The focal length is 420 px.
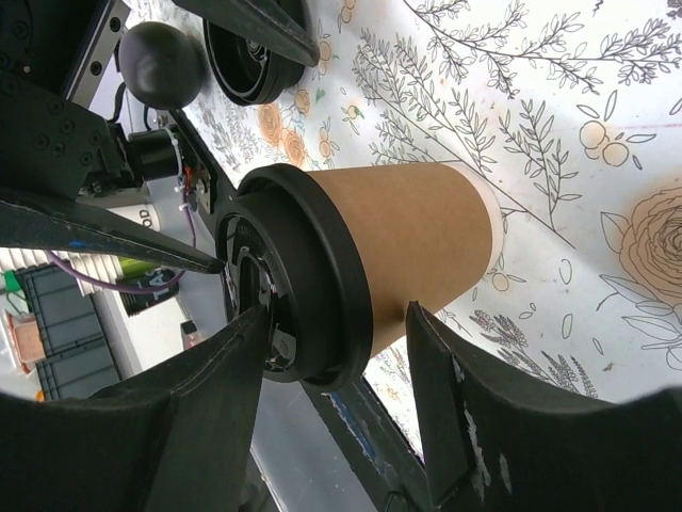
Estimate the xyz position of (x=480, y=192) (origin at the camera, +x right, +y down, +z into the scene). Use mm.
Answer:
(64, -32, 194)

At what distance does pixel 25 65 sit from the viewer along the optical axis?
157 millimetres

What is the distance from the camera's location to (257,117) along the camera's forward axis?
1.170 ft

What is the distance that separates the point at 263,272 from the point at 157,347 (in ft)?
8.30

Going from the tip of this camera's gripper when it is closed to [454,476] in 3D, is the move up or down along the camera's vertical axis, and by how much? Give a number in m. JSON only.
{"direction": "down", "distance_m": 0.026}

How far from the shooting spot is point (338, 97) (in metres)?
0.26

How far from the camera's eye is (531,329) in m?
0.19

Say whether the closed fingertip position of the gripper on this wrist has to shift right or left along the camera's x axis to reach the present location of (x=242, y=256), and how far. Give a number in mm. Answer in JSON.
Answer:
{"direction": "left", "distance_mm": 34}

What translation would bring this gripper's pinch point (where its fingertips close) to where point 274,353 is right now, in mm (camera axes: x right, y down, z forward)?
(-23, 14, 1)

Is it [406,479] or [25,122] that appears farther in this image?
[406,479]

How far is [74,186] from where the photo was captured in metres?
0.18

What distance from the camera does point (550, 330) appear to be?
0.18 m

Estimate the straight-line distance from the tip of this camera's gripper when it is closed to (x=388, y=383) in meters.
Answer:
0.18

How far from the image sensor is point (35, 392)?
2.36 m

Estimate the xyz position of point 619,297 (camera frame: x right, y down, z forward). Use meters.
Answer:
(0.105, 0.014, 0.156)

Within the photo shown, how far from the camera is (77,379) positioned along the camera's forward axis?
2.19m

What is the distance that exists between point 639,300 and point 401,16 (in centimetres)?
16.3

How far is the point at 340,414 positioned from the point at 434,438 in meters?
0.31

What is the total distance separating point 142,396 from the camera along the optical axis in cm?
7.1

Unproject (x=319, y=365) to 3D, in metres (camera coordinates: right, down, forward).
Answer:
(-0.007, 0.035, 0.139)

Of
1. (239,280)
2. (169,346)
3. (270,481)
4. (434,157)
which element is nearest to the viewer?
(239,280)

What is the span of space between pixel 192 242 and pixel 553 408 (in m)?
0.64

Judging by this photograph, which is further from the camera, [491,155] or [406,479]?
[406,479]

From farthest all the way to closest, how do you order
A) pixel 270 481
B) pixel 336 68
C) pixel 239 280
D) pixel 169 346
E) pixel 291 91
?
1. pixel 169 346
2. pixel 270 481
3. pixel 291 91
4. pixel 336 68
5. pixel 239 280

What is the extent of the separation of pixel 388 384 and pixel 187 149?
0.39 metres

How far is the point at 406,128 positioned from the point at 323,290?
127 millimetres

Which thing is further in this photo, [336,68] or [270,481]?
[270,481]
